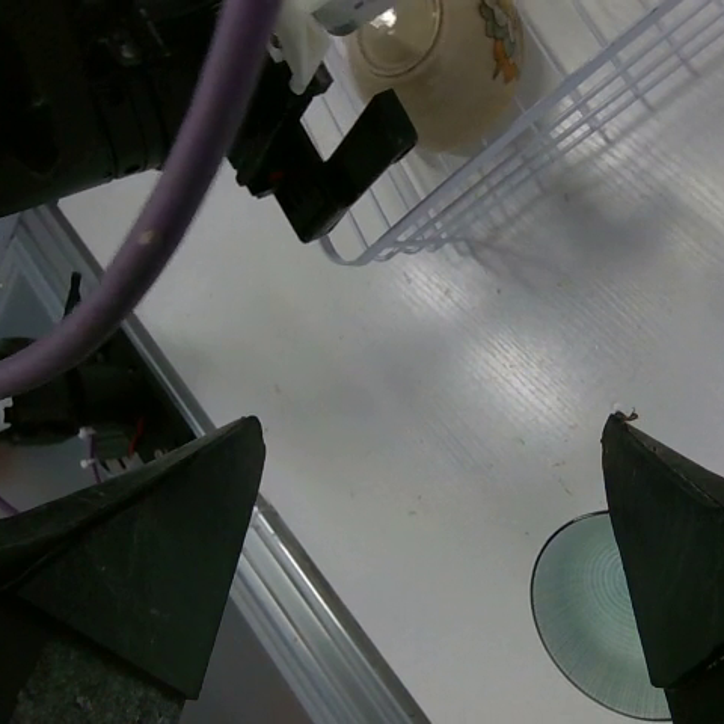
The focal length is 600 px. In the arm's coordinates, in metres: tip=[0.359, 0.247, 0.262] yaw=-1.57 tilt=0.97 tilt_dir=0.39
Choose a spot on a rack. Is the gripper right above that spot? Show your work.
Rack: pixel (605, 59)
Spot straight below the gripper: (644, 386)
Offset right in the picture ≈ 0.004 m
Offset up in the picture ≈ 0.157 m
Picture right, in the arm's axes = (cos(yaw), sin(yaw)) = (cos(-1.57), sin(-1.57)) = (0.001, -1.000)
Picture up, in the arm's axes = (-sin(yaw), cos(yaw)) = (1.000, 0.001)
Move = offset right * picture right + offset up * picture up = 0.004 * (0.001, -1.000) + 0.157 * (1.000, 0.001) = (0.157, -0.004) m
Goal = tip + move = (0.359, 0.247) + (0.157, -0.004) = (0.516, 0.243) m
Length of the move = sqrt(0.157^2 + (-0.004)^2) = 0.157 m
Lined up (within 0.02 m)? 0.157 >= 0.02, so no
